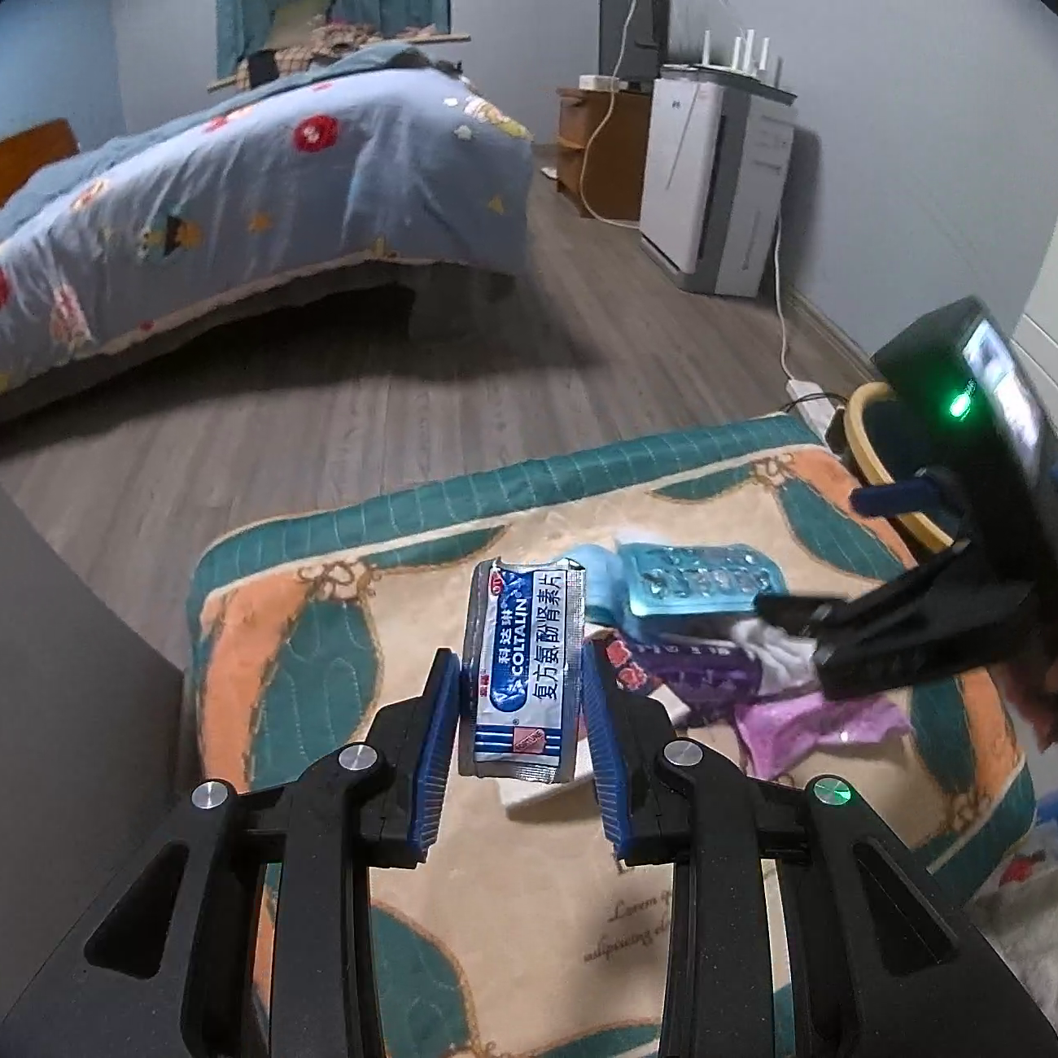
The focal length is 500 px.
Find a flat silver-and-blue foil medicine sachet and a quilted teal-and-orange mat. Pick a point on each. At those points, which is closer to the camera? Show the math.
Flat silver-and-blue foil medicine sachet: at (525, 672), depth: about 11.4 cm
Quilted teal-and-orange mat: at (328, 652), depth: about 27.3 cm
Comparison: 11.4 < 27.3
Closer to the camera: flat silver-and-blue foil medicine sachet
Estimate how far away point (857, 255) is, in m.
0.788
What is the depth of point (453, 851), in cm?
21.0
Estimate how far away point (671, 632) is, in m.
0.258
